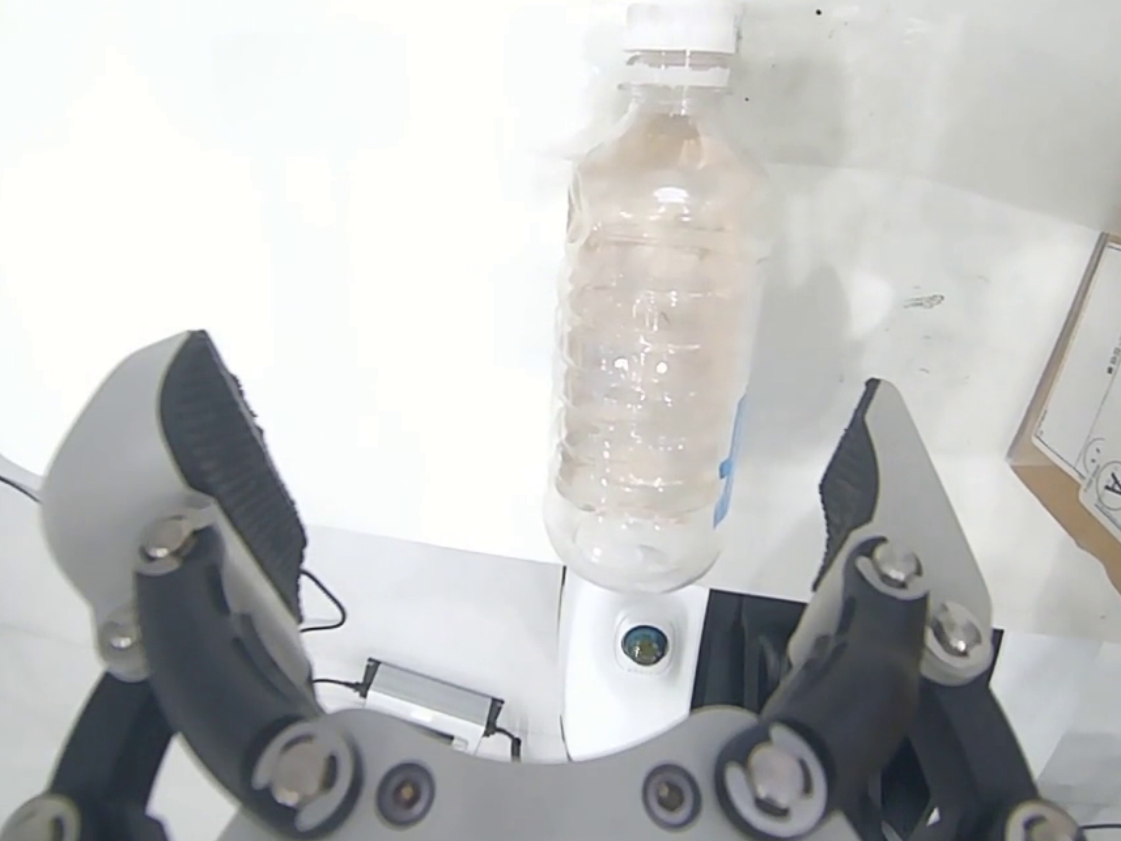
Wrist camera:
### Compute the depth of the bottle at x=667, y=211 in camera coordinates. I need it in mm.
171 millimetres

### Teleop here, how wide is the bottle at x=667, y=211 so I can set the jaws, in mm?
58 millimetres

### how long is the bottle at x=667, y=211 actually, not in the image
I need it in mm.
174 millimetres

